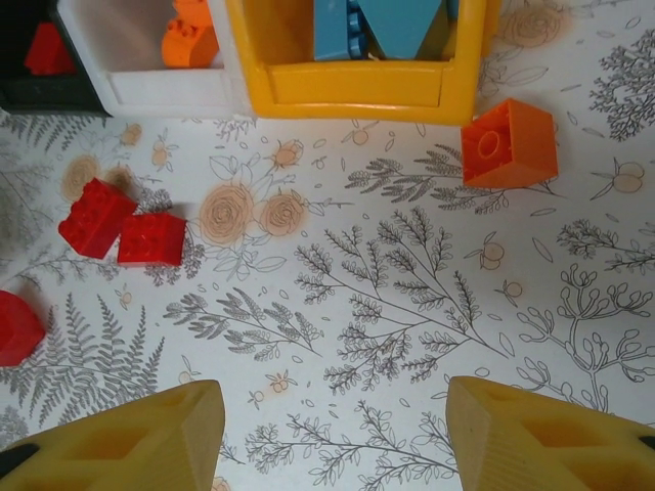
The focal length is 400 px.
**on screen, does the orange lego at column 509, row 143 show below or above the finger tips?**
above

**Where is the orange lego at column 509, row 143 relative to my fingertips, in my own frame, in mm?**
78 millimetres right; 38 millimetres up; 107 millimetres forward

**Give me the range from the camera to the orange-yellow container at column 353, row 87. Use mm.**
197 millimetres

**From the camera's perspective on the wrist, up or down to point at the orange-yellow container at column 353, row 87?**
up

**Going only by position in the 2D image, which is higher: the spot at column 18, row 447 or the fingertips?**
the fingertips

